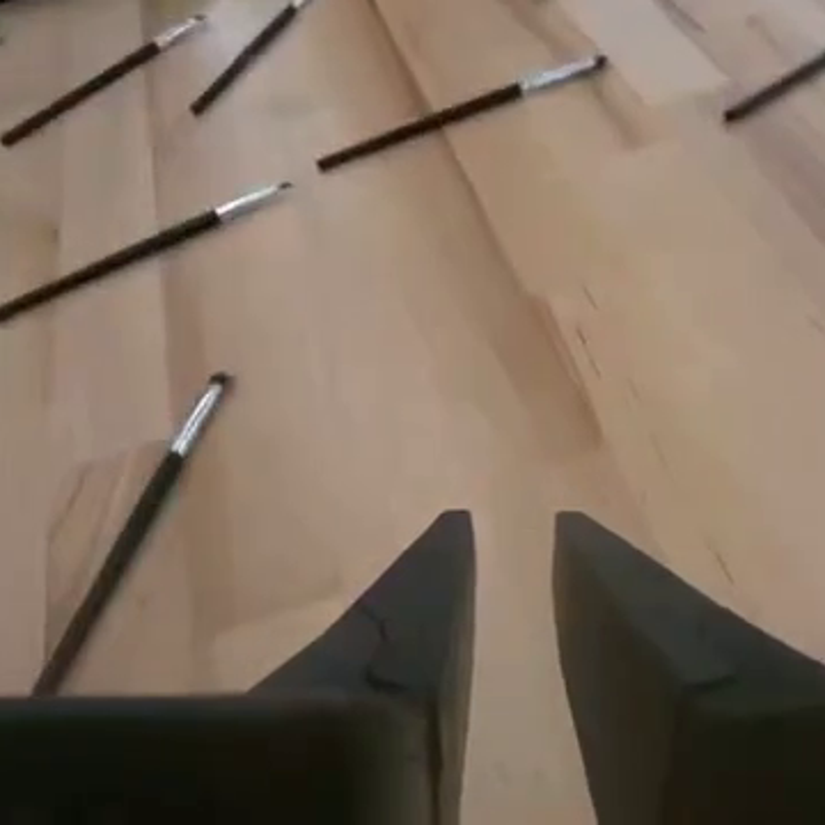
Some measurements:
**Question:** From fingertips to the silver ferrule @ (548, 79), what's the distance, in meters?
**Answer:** About 0.317 m.

